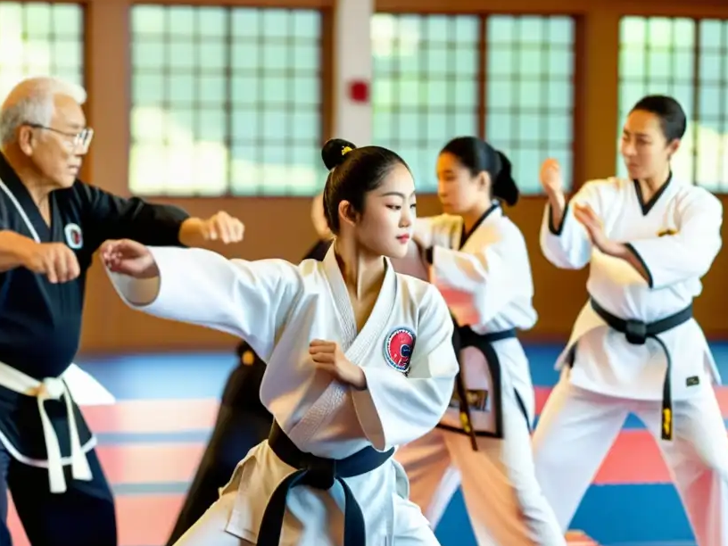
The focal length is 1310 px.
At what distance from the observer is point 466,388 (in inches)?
151

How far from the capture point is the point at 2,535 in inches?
113

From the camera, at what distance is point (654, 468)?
19.5 feet

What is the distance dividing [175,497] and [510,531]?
1.97m

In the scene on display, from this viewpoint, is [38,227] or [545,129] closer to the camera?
[38,227]

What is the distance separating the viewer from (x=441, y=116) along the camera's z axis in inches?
426

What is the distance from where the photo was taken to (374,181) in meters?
2.58

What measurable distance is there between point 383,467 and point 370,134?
7.68 meters

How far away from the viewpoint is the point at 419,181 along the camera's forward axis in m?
10.9

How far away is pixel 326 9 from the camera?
1032 cm

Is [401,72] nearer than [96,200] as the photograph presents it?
No

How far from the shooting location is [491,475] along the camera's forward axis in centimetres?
375

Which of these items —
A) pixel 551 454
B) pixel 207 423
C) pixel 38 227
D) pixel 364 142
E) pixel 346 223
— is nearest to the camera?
pixel 346 223

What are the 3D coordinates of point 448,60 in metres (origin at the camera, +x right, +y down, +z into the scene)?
(0.69, -1.75, 10.74)

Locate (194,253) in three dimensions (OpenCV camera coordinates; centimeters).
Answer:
(-32, -4, 246)

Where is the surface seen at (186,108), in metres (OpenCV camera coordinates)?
(-1.41, -1.31, 10.41)

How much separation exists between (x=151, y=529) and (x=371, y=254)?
7.99 ft

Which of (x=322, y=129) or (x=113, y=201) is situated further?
(x=322, y=129)

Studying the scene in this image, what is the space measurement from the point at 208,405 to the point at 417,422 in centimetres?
512

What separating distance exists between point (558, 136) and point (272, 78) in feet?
8.10

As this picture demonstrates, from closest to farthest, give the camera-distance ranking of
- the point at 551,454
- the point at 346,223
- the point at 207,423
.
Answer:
the point at 346,223
the point at 551,454
the point at 207,423

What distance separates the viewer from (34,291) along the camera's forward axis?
3.09 metres

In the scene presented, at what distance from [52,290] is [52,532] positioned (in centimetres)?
60
